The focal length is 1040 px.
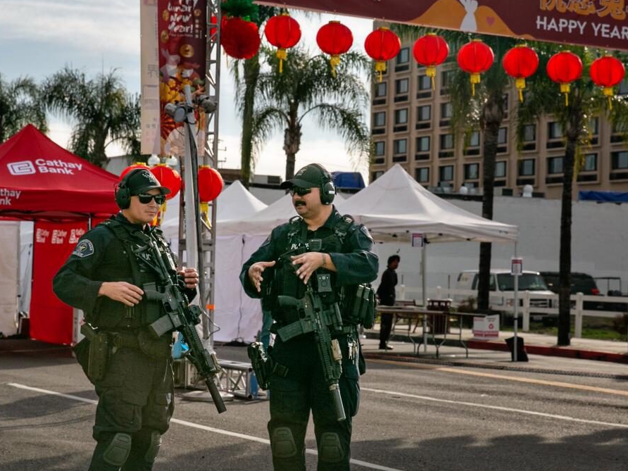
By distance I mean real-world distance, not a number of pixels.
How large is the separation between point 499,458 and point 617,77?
320 inches

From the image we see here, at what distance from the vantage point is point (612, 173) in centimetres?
7441

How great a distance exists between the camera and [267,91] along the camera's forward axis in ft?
108

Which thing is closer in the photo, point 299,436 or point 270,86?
point 299,436

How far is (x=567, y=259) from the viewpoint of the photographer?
2762 cm

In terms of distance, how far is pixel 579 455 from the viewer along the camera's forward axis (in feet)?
29.6

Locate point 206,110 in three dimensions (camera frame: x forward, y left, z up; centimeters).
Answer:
(1239, 128, 150)

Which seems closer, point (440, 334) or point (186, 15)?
point (186, 15)

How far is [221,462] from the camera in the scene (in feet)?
27.1

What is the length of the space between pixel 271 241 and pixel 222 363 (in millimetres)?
7095

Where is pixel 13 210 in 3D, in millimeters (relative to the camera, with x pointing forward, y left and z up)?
(16719, 4837, 409)

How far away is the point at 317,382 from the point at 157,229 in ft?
4.19

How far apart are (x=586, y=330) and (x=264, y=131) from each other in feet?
40.8

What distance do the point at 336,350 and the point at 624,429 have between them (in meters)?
5.92

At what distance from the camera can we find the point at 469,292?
115 ft

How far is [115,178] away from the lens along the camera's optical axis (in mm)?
18048

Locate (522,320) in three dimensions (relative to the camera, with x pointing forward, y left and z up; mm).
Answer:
(33534, -6709, -2747)

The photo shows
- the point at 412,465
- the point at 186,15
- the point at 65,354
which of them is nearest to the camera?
the point at 412,465

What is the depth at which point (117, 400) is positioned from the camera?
5.42m

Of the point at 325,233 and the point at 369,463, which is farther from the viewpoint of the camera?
the point at 369,463

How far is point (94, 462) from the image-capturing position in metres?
5.44

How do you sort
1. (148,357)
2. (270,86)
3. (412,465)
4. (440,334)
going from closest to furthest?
(148,357) → (412,465) → (440,334) → (270,86)

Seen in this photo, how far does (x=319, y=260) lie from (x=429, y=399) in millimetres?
7586
